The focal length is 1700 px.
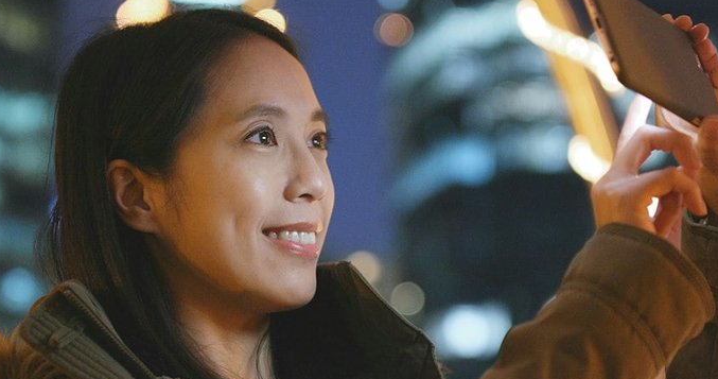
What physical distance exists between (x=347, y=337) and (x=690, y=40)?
609mm

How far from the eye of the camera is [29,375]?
179 centimetres

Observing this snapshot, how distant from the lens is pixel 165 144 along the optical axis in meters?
2.00

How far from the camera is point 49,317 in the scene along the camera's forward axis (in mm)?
1766

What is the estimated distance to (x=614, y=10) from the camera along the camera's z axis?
1.66 metres

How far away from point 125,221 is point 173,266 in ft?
0.26

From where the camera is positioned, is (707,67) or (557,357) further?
(707,67)

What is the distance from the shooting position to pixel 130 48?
6.84 ft

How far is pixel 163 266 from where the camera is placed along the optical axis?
207 cm

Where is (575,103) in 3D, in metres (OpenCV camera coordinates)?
(0.68, -0.27, 5.38)

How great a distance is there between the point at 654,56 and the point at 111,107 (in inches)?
27.9

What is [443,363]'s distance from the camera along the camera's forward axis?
2.15 m

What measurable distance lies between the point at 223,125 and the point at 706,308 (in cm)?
66

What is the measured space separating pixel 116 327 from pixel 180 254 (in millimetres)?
114

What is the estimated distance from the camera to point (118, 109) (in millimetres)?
2067

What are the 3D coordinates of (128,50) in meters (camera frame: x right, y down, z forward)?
(-0.28, -0.17, 2.09)

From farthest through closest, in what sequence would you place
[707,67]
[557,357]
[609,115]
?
[609,115] → [707,67] → [557,357]

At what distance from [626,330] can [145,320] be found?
0.70 metres

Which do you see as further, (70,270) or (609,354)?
(70,270)

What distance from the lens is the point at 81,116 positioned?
2.10 metres

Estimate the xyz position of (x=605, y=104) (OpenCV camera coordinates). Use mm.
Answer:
(774, -267, 5352)

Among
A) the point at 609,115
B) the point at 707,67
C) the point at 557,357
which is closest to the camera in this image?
the point at 557,357

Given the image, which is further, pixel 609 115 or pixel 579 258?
pixel 609 115
